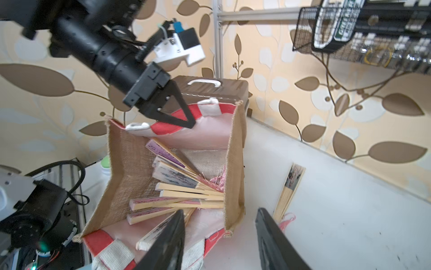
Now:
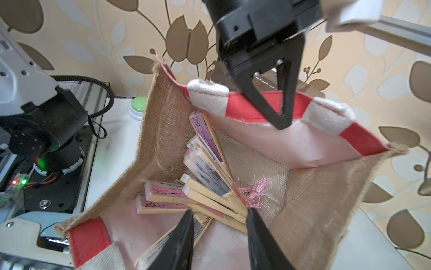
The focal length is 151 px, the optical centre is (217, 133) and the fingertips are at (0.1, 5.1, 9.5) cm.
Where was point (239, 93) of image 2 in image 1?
[157, 121]
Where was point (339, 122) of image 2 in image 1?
[215, 107]
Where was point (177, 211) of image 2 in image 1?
[161, 213]
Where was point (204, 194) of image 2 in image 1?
[176, 190]
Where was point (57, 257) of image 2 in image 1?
out of view
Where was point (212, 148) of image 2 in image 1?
[172, 159]
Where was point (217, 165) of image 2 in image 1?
[180, 169]
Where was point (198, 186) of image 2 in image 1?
[168, 186]
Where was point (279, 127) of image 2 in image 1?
[190, 127]
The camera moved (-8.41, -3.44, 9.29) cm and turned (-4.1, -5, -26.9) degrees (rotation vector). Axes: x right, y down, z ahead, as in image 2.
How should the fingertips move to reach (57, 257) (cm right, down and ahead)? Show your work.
Same point in image 1: out of view, so can't triangulate
Depth by eye ≈ 19.6 cm
Right of the camera ≈ -20.8 cm
Down from the camera ≈ 15.1 cm
From the fingertips = (right, down, depth) - fingertips = (-20.8, 15.1, 19.6) - (0.1, 5.1, 9.5) = (-20.9, 10.0, 10.1) cm
Between the fingers? no
